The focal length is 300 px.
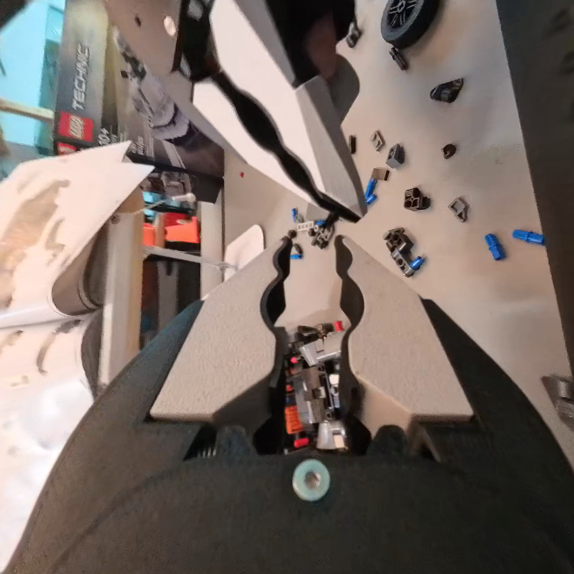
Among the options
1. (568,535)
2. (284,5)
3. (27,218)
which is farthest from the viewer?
(27,218)

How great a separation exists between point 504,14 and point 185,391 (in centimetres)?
22.5

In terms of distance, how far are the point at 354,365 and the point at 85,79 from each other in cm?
65.2

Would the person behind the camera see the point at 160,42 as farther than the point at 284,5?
Yes

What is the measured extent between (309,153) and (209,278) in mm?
577

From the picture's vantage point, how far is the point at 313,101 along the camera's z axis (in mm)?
114

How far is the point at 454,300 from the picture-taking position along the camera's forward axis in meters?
0.179

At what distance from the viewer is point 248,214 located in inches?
19.05

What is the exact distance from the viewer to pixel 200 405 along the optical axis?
0.223 ft

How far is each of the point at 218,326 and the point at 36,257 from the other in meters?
0.358

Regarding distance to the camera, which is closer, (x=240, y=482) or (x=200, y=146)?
(x=240, y=482)

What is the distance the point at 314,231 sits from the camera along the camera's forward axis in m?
0.312

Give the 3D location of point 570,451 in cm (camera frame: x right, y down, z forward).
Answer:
(13.0, 7.5, 13.0)

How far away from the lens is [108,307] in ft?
1.152

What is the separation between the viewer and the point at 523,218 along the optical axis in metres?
0.146

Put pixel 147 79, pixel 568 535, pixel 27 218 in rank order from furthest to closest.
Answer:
pixel 147 79 > pixel 27 218 > pixel 568 535

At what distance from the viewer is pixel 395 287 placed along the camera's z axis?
97 millimetres

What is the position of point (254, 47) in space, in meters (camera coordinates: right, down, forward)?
(-0.012, -0.089, 0.109)

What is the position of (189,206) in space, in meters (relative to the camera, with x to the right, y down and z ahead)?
(-1.281, -1.088, 4.113)

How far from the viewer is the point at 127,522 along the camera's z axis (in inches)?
1.93

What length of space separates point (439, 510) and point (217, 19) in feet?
0.517

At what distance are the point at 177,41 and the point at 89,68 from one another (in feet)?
1.739

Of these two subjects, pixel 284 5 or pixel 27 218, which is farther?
pixel 27 218
